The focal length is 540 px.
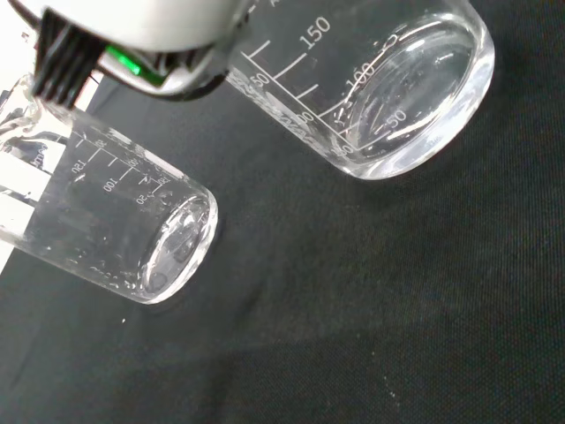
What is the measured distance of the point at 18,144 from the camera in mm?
202

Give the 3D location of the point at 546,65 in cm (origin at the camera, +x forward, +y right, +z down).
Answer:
(14.9, 7.1, -4.0)

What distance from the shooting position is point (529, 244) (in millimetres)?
126

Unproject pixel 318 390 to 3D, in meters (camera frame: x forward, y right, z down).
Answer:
(0.152, 0.009, 0.050)

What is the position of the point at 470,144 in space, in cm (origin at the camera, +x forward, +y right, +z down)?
(15.5, 5.3, -2.0)

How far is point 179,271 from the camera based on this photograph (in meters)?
0.246

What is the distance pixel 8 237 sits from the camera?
219 mm

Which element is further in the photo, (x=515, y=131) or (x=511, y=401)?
(x=515, y=131)

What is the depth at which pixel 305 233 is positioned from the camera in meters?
0.195

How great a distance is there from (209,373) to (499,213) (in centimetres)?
11.5

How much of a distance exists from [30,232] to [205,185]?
0.091 metres

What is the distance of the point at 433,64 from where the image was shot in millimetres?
148

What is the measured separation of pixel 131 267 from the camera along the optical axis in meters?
0.252

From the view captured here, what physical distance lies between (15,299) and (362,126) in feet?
1.312

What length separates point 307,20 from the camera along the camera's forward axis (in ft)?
0.437

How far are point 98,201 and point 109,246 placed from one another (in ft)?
0.075

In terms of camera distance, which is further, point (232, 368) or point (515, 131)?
point (232, 368)

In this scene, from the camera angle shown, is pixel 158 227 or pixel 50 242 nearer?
pixel 50 242

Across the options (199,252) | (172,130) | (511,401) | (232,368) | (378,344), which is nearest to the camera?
(511,401)

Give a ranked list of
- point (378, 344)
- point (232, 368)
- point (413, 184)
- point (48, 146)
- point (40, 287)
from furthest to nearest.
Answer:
point (40, 287) > point (48, 146) > point (232, 368) > point (413, 184) > point (378, 344)

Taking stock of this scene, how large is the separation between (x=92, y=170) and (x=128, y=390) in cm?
9.6

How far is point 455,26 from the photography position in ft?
0.503

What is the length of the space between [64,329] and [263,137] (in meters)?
0.179
